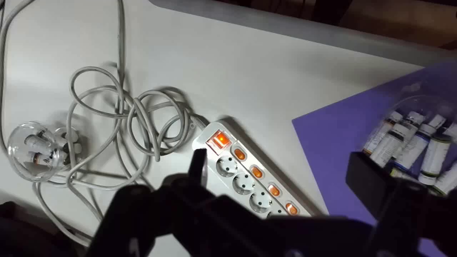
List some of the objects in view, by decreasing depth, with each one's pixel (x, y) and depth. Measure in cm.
small labeled vial: [78, 149]; 55.7 cm
small labeled vial: [36, 144]; 51.5 cm
white power strip: [246, 178]; 46.8 cm
purple sheet: [327, 135]; 45.2 cm
small labeled vial: [395, 117]; 40.4 cm
small labeled vial: [413, 119]; 39.7 cm
small labeled vial: [420, 141]; 39.6 cm
small labeled vial: [438, 120]; 39.2 cm
small labeled vial: [394, 138]; 38.7 cm
small labeled vial: [437, 148]; 38.5 cm

